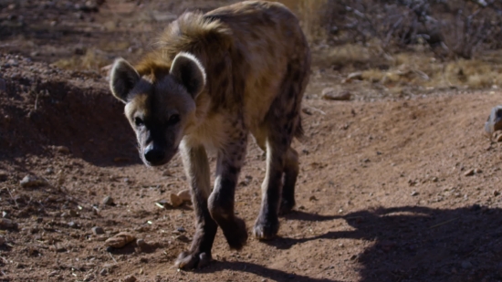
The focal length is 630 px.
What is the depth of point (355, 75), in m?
8.71
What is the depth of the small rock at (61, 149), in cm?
591.8
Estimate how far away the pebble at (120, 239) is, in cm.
434.4
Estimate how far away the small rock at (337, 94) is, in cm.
764.8
